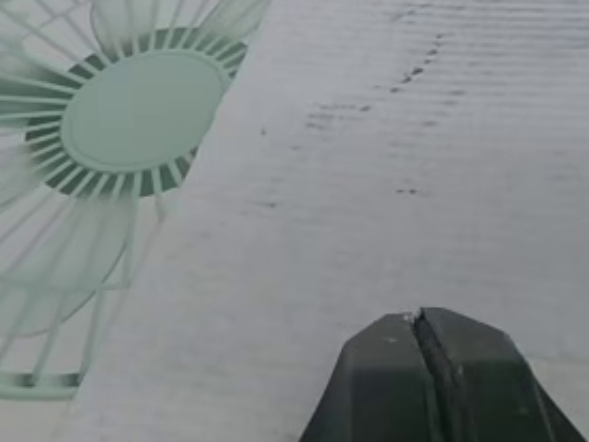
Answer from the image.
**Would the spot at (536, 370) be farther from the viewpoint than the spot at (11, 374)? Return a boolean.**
False

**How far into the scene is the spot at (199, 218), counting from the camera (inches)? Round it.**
5 inches

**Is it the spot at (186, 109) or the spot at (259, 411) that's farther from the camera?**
The spot at (186, 109)

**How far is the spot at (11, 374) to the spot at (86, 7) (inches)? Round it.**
3 inches

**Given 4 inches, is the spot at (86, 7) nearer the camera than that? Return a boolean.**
False

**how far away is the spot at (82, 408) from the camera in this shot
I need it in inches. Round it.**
4 inches

